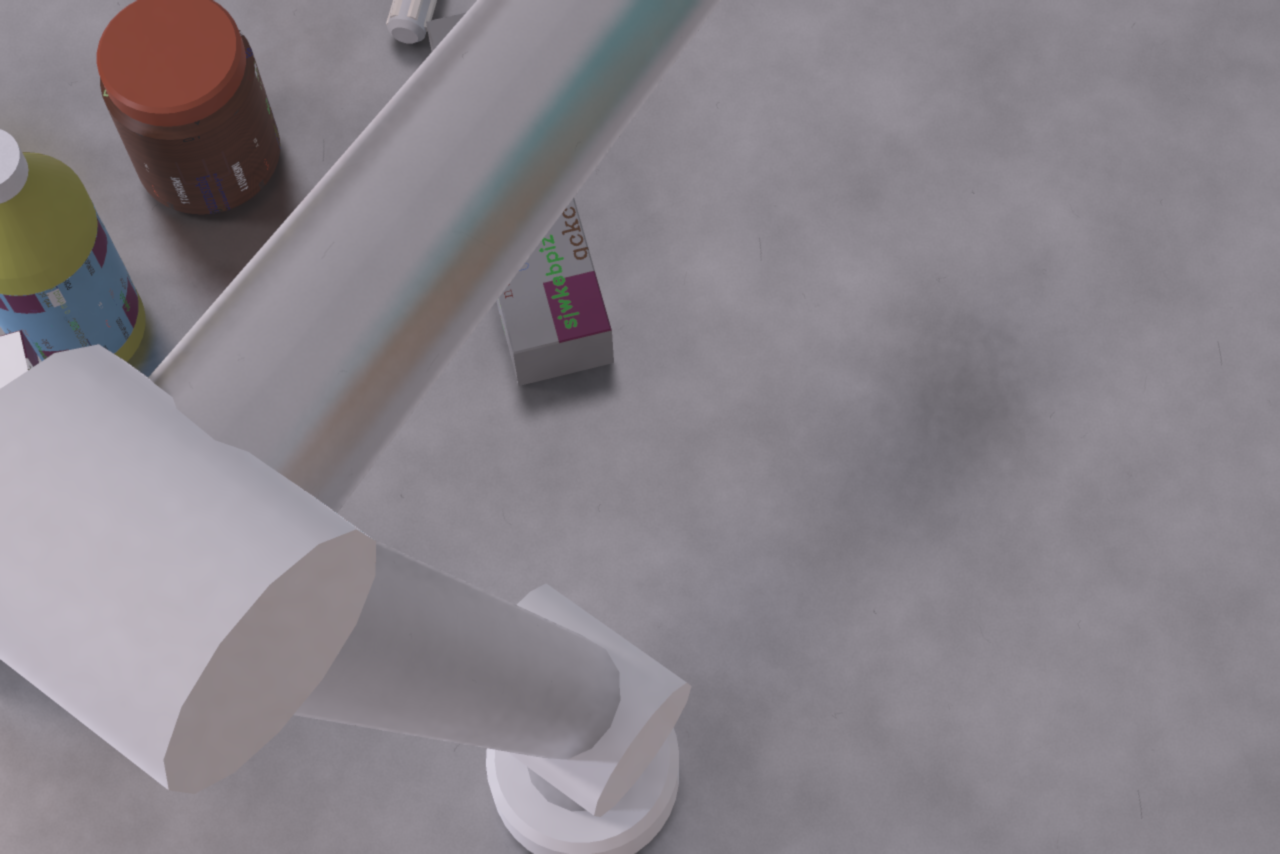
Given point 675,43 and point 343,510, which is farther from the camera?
point 343,510

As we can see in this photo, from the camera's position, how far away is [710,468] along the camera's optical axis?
99.9 centimetres

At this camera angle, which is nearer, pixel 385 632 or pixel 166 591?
pixel 166 591

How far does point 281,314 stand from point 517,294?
0.553 meters

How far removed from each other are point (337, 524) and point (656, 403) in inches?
23.68

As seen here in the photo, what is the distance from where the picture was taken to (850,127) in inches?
42.20

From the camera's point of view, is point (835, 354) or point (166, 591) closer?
point (166, 591)

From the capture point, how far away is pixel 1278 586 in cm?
97.2

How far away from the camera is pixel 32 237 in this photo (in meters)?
0.914

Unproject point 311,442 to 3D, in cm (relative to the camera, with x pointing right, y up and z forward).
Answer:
(-6.7, -0.3, 43.5)

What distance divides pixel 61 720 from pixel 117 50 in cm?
30.5

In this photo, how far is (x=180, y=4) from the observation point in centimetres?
99.3

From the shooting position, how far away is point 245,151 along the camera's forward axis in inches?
40.21

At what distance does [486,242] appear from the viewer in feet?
1.570

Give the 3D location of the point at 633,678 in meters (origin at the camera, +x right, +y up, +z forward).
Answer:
(-0.002, -0.095, 0.808)

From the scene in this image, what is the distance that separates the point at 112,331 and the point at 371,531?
153mm

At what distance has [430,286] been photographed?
0.464m

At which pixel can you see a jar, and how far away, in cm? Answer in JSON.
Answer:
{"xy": [188, 104], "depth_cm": 97.2}
